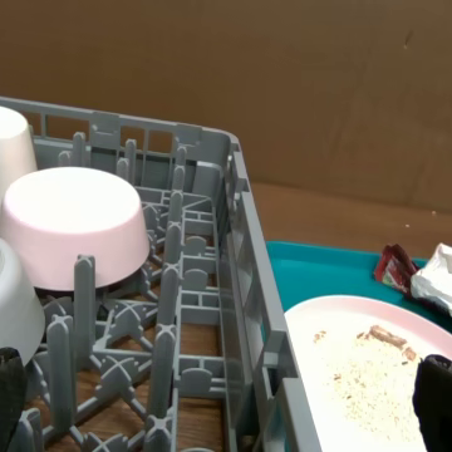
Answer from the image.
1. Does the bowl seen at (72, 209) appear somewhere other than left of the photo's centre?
no
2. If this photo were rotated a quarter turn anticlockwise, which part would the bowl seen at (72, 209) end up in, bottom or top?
bottom
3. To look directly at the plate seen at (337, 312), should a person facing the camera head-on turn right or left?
left
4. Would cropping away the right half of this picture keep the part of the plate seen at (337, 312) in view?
no
